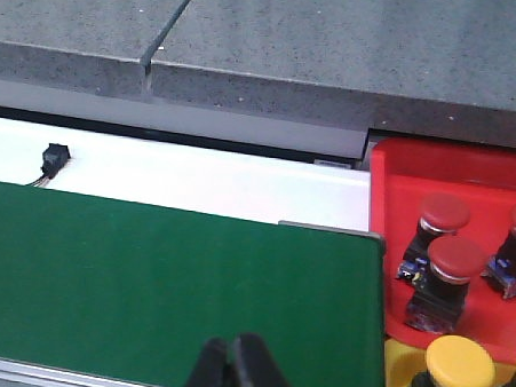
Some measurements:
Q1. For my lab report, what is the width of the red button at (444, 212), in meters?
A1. 0.034

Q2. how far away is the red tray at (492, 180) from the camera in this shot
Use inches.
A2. 22.0

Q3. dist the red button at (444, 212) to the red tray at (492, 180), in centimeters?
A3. 17.5

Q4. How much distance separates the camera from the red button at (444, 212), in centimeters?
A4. 42.0

